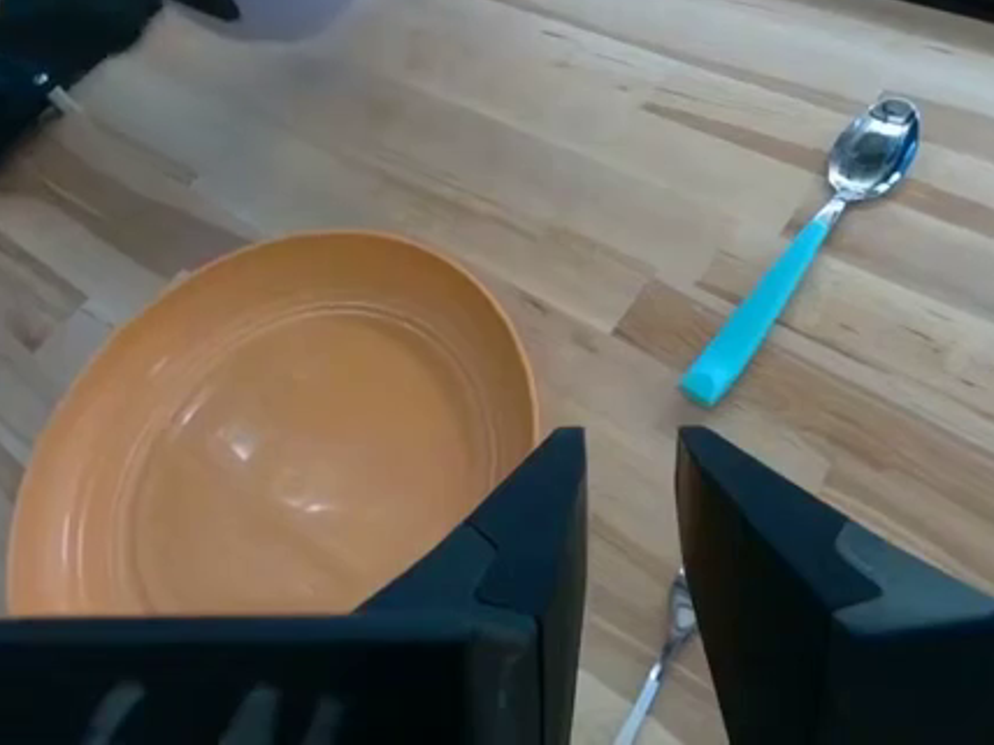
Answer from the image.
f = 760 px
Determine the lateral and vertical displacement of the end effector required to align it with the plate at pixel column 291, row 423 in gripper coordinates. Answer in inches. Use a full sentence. To center the plate at pixel column 291, row 423 on the tool axis, the gripper moves 6.0 in left and 5.0 in down.
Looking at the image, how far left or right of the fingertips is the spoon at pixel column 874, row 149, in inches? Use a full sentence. Seen from the wrist camera, the spoon at pixel column 874, row 149 is offset from the fingertips by 5.9 in right.
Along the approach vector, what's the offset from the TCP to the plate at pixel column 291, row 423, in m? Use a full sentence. Depth-wise, along the approach, the plate at pixel column 291, row 423 lies in front of the fingers by 0.250 m.
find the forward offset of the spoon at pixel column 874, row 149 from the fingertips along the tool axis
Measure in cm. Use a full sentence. In the gripper's forward direction, the gap from the tips to the spoon at pixel column 874, row 149 measures 30.1 cm.
